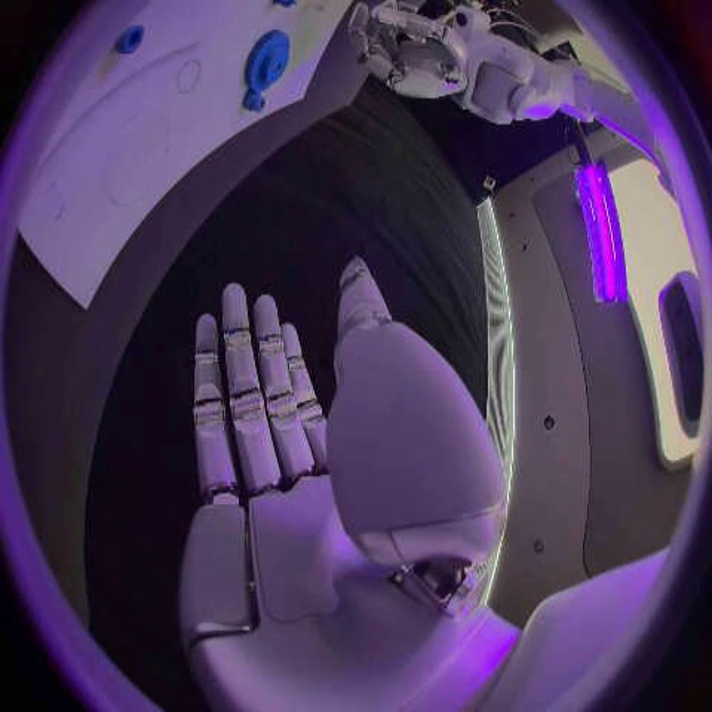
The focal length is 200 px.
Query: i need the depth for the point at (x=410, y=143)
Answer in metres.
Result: 1.39
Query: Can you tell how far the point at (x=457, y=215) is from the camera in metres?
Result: 1.68
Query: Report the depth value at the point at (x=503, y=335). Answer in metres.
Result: 1.60
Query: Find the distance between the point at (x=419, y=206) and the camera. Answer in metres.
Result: 1.27
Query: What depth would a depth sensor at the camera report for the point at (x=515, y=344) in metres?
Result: 1.50
